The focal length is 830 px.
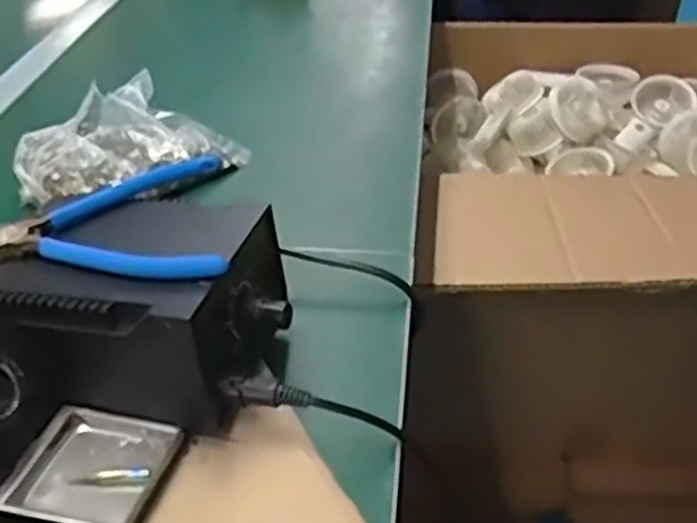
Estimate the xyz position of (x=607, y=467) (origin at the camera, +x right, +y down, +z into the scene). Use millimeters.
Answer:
(342, 272, 1086)

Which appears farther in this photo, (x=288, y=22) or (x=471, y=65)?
(x=471, y=65)

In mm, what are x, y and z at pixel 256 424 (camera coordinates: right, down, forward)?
(-50, 89, 457)

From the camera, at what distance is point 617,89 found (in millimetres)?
1242

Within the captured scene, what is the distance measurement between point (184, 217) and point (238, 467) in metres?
0.149

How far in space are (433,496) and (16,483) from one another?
0.799 meters

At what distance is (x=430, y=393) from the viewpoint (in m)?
1.048

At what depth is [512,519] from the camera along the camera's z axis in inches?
45.33

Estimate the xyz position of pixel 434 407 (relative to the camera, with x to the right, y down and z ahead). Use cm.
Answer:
(11.1, 18.7, 106.3)

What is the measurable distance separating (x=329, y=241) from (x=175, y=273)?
782 mm

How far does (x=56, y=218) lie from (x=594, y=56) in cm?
104.0

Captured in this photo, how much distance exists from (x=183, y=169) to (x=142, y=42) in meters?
0.760

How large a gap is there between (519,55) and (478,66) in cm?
6.7

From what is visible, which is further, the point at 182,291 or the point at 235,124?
the point at 235,124

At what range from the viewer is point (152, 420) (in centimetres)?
44.6

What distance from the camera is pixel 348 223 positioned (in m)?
1.171

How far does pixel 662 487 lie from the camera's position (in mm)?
1089

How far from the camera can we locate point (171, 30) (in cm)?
120.1

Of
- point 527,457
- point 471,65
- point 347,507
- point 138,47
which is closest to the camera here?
point 347,507

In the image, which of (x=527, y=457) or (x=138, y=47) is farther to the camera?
(x=138, y=47)

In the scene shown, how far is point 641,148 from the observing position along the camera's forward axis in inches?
48.19

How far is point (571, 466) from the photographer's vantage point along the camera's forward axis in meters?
1.105

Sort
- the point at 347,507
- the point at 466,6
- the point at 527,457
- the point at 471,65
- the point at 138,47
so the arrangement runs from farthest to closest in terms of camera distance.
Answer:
1. the point at 466,6
2. the point at 471,65
3. the point at 138,47
4. the point at 527,457
5. the point at 347,507
